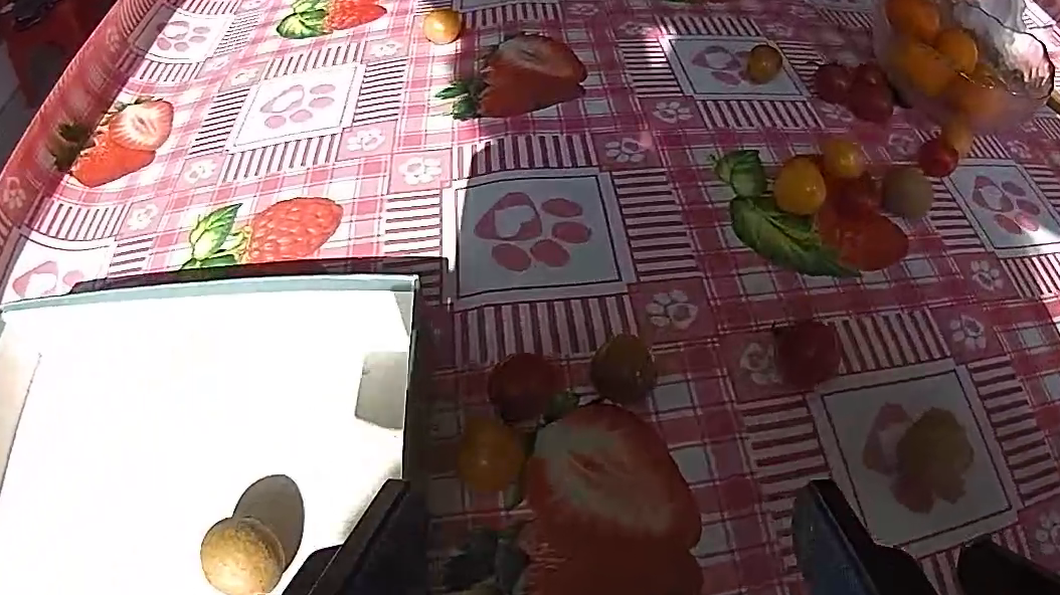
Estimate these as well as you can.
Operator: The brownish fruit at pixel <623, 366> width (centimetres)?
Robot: 2.2 centimetres
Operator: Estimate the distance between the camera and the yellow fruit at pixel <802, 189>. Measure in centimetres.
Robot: 25.5 centimetres
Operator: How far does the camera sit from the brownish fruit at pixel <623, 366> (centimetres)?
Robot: 20.3 centimetres
